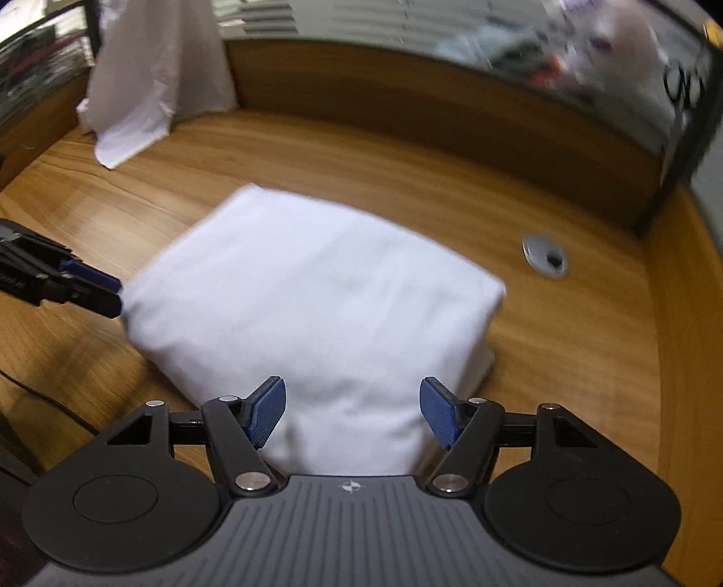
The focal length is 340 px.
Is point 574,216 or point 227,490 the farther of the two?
point 574,216

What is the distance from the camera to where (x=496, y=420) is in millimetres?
82

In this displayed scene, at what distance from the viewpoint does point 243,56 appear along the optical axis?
1.399ft

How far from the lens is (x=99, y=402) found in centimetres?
21.3

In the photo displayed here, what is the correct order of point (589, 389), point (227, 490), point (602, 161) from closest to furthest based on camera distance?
1. point (227, 490)
2. point (589, 389)
3. point (602, 161)

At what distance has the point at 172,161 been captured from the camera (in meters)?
0.405

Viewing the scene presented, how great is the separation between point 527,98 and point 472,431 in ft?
1.405

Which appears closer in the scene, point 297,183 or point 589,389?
point 589,389

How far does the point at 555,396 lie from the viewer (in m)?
0.231

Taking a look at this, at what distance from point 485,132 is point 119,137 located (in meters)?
0.639

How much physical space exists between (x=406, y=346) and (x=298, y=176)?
0.286m

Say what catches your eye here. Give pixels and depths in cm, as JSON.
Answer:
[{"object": "loose white cloth", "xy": [149, 86], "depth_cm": 40.4}]

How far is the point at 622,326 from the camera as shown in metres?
0.268

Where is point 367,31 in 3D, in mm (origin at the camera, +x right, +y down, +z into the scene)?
(7, -386, 353)

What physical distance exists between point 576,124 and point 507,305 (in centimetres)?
27.5

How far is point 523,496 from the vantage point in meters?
0.051

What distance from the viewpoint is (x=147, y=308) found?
0.209 metres

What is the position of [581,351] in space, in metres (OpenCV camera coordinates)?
(0.196, 0.039, 0.254)
